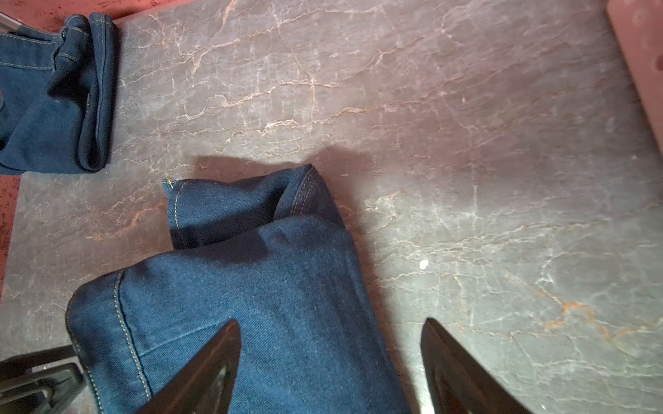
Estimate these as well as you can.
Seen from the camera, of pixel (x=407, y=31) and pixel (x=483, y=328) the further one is pixel (x=407, y=31).
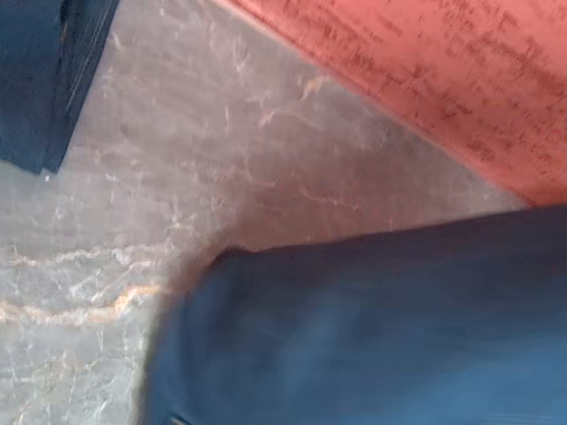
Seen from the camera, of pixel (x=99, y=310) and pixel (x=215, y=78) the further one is pixel (x=215, y=78).
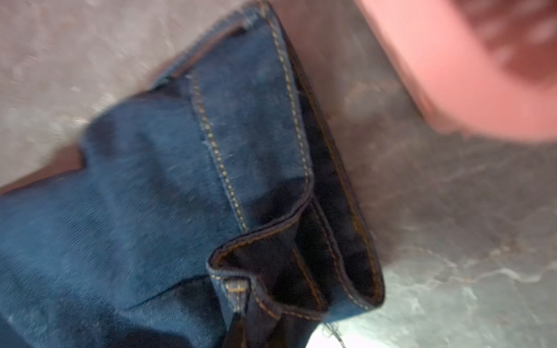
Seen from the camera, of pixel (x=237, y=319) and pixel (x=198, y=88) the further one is pixel (x=198, y=88).
